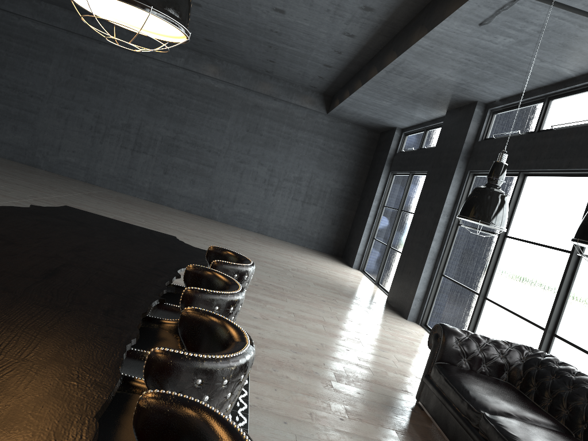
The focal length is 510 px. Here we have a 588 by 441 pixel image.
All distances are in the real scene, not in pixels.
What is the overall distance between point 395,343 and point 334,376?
2.20 meters

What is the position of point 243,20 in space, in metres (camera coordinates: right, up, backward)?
(-0.96, 3.72, -9.74)

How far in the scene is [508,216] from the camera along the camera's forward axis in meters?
6.78

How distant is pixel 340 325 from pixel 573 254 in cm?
294

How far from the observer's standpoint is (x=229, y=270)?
2.77 meters

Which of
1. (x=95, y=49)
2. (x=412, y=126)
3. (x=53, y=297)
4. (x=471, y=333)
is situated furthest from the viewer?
(x=95, y=49)

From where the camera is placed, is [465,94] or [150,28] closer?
[150,28]

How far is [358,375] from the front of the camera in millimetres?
5031

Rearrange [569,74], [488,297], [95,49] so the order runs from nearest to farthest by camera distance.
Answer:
[569,74], [488,297], [95,49]

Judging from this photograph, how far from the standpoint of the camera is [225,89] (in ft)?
46.8

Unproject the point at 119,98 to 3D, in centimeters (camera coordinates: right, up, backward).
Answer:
(-481, 323, -1406)

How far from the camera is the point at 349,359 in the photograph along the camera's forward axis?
5.44 metres

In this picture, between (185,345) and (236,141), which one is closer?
(185,345)

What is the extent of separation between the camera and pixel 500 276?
261 inches

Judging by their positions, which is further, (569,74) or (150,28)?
(569,74)

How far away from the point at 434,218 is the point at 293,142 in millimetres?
6678

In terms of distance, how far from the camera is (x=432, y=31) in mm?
6009

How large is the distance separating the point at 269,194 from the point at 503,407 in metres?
11.2

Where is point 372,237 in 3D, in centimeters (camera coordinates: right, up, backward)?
(204, -57, -1314)

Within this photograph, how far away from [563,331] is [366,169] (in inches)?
392

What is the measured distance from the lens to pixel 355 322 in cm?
725

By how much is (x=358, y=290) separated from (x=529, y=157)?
4.54 meters

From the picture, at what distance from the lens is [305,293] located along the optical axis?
8231 millimetres
